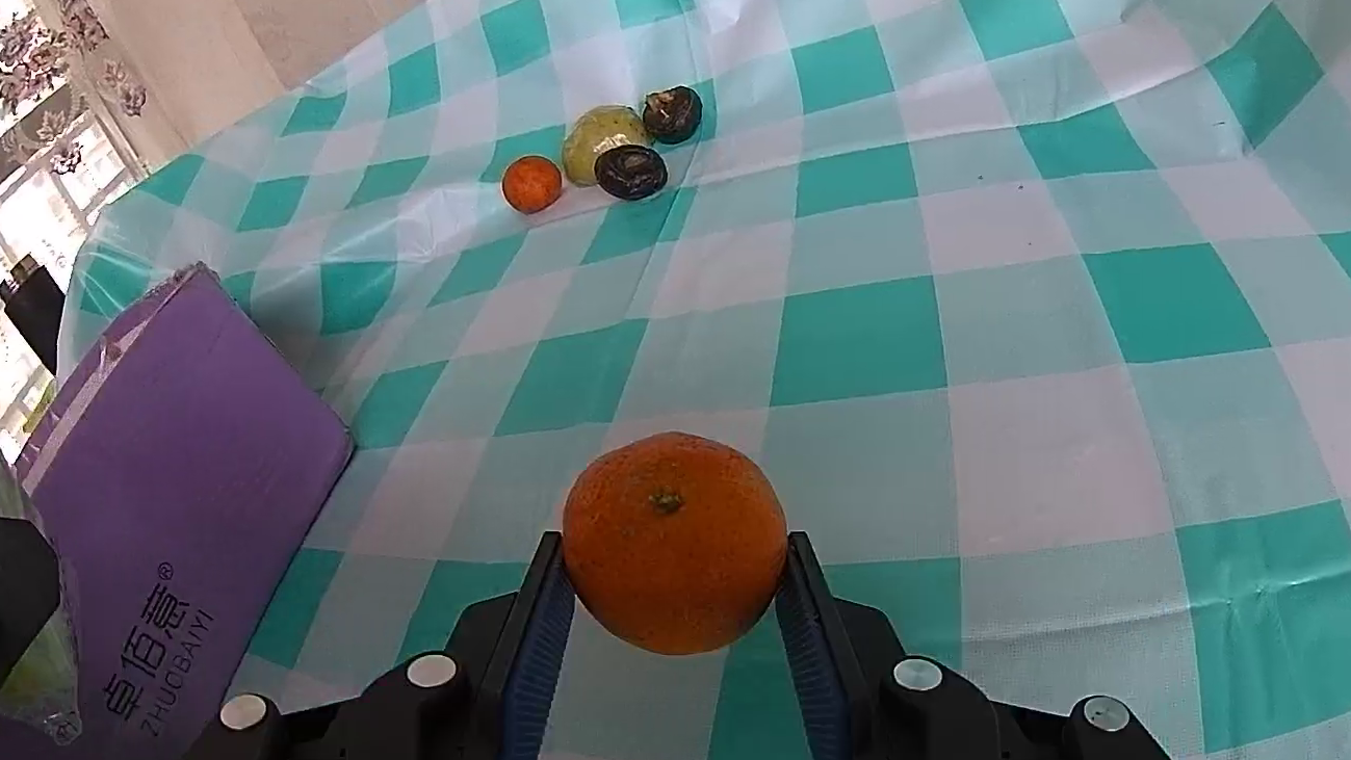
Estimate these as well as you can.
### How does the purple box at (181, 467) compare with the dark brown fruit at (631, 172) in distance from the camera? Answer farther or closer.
Closer.

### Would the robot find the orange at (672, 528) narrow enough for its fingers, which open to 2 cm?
No.

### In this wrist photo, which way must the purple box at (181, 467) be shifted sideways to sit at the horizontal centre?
Right.

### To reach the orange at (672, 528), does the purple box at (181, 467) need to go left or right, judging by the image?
Right.

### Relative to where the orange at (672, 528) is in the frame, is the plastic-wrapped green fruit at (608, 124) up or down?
Up.

